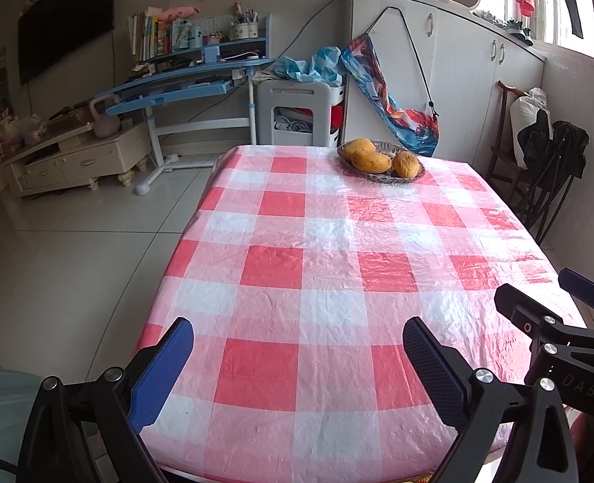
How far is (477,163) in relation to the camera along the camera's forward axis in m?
1.20

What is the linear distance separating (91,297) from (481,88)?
76.54 inches

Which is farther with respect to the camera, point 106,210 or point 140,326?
point 106,210

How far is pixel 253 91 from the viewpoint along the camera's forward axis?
42.42 inches

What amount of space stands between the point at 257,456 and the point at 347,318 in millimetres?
128

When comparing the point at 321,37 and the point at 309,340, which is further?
the point at 321,37

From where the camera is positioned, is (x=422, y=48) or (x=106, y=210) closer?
(x=422, y=48)

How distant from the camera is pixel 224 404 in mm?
146

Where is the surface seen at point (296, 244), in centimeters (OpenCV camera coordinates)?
(0.0, 0.3, 27.2)

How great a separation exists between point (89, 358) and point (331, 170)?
2.641ft

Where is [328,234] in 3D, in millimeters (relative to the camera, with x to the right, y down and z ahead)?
(34, -8, 285)

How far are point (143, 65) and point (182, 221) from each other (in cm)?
86.1

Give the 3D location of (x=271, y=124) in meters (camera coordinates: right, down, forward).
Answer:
(-0.123, -0.555, 1.156)

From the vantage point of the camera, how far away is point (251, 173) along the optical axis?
1.258ft

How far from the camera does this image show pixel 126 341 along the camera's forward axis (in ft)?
1.93

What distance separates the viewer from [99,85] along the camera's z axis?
1.11m

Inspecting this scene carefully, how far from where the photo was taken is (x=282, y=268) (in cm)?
24.5

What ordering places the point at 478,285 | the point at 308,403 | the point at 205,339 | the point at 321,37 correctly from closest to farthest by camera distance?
the point at 308,403 → the point at 205,339 → the point at 478,285 → the point at 321,37

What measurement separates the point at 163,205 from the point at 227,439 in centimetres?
115.8

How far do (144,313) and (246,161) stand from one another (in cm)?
56.5

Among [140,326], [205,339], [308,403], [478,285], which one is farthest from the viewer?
[140,326]

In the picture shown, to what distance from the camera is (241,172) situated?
38.3 cm

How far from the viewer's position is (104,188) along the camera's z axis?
48.85 inches
